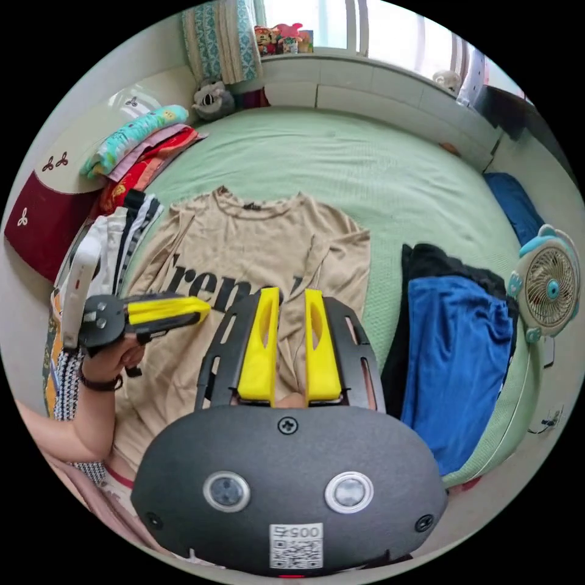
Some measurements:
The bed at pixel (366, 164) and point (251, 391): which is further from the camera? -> the bed at pixel (366, 164)
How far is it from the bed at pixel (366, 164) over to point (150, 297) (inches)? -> roughly 25.9 inches
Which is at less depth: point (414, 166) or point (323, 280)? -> point (323, 280)
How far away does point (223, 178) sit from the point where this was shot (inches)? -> roughly 15.6 inches
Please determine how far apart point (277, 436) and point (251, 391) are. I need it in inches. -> roughly 0.9 inches
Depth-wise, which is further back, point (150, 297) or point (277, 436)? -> point (150, 297)
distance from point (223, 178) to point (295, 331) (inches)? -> roughly 18.1 inches
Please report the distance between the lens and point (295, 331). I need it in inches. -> roughly 9.9 inches
